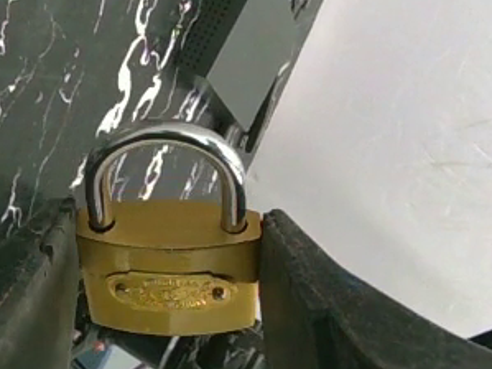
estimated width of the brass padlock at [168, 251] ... 1.4 in
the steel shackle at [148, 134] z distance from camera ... 5.2 in
